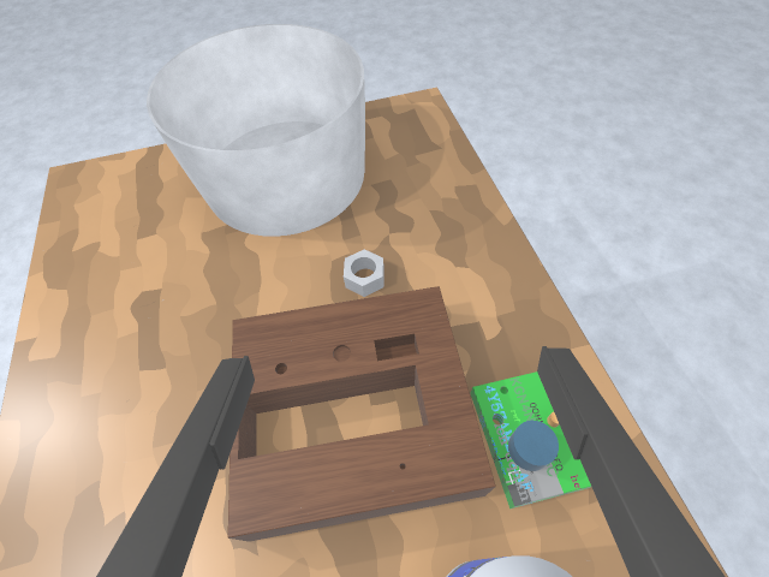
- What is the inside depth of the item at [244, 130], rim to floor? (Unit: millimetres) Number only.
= 118
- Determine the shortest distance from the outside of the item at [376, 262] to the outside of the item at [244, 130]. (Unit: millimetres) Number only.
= 67
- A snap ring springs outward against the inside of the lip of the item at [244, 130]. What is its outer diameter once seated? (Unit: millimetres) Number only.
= 207
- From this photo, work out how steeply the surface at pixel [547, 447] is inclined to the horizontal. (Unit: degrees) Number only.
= 0
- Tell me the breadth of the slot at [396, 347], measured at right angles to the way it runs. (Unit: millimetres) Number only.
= 18
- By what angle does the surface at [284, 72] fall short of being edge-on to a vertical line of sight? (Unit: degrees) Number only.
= 4
